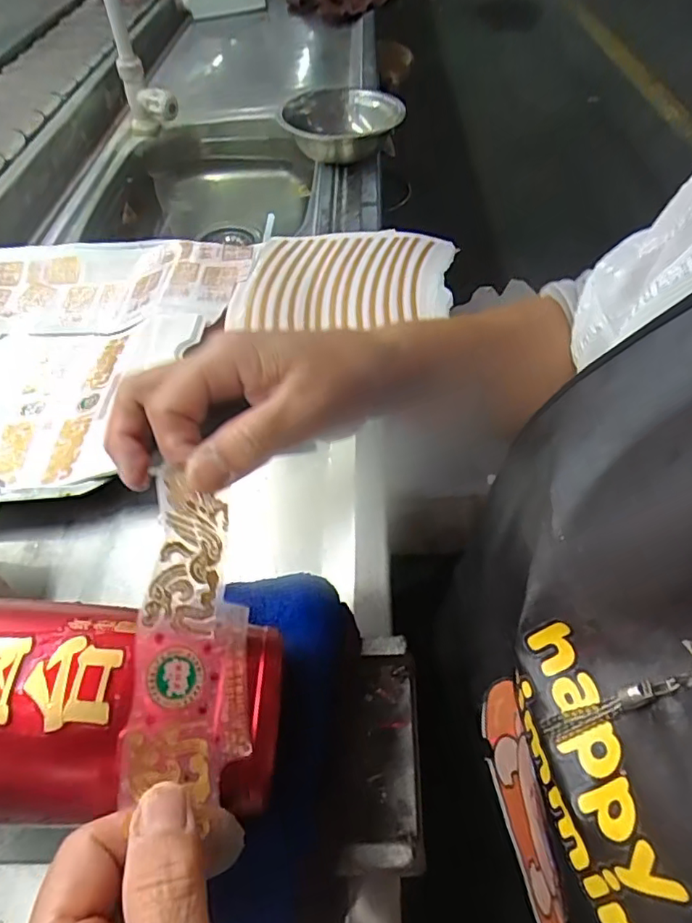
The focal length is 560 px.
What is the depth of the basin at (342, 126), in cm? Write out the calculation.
Edge pixels: (279, 117), (405, 117)
True size ≈ 16.9 cm
Size in the image = 405 - 279 = 126 px
Depth = focal length * true size / size in the image = 560 * 16.9 / 126 = 75.1 cm
